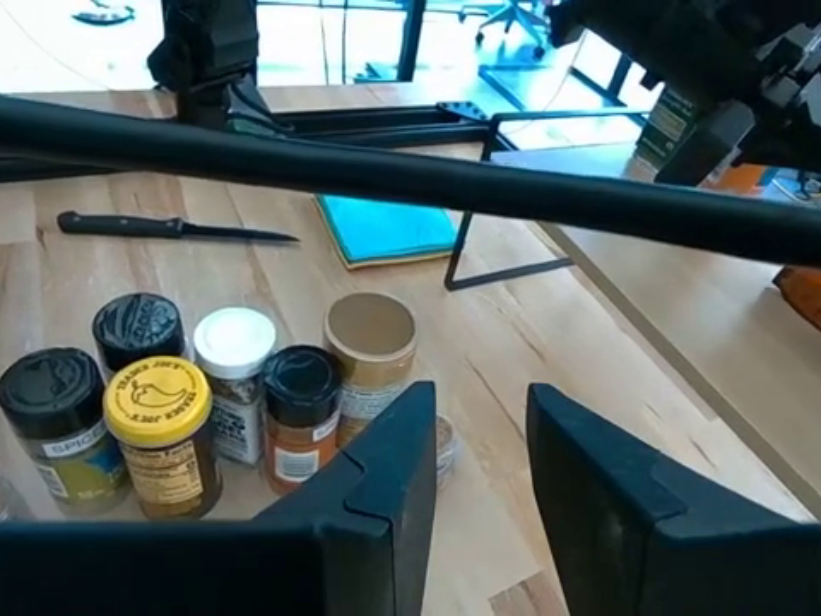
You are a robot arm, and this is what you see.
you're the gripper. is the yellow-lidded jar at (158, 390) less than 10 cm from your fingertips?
no

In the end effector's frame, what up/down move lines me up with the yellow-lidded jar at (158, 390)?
7.9 cm down

